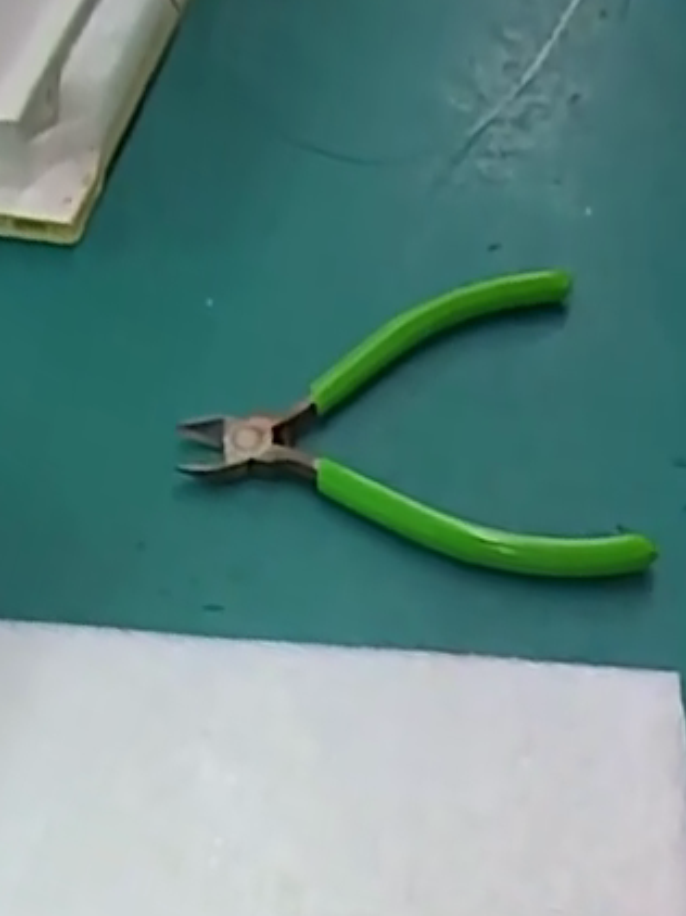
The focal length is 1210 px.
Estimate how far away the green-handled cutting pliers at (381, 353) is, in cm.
31.1
